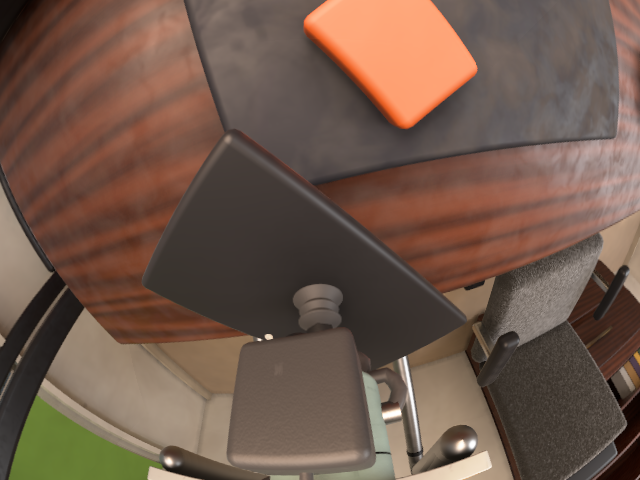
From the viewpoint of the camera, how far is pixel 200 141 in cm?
19.3

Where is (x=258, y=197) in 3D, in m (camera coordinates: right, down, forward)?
(-0.021, -0.015, 0.085)

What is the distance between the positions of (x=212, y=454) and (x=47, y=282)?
184.7 centimetres

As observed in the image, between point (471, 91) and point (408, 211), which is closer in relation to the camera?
point (471, 91)

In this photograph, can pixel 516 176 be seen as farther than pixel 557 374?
No

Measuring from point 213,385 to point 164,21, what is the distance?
2.511 meters

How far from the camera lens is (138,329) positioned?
1.090ft

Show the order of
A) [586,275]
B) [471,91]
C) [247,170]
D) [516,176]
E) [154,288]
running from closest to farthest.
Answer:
[247,170], [154,288], [471,91], [516,176], [586,275]

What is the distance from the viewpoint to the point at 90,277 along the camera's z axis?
0.884 feet

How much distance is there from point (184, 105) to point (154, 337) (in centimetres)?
36.0

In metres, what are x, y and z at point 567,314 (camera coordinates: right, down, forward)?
(1.141, 0.344, 0.751)

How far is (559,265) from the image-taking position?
568mm

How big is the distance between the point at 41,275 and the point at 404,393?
174.5 centimetres

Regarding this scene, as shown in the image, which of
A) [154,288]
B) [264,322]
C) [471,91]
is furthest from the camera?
[471,91]

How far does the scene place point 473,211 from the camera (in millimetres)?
244

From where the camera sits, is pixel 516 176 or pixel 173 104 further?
pixel 516 176

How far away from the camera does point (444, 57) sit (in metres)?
0.121

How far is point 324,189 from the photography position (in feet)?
0.739

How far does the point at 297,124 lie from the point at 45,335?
98.0cm

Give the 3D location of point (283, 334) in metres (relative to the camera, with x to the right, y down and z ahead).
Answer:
(-0.022, 0.057, 0.147)

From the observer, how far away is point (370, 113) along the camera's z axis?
170 millimetres

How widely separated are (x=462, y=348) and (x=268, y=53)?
92.01 inches

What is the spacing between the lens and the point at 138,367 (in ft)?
4.520
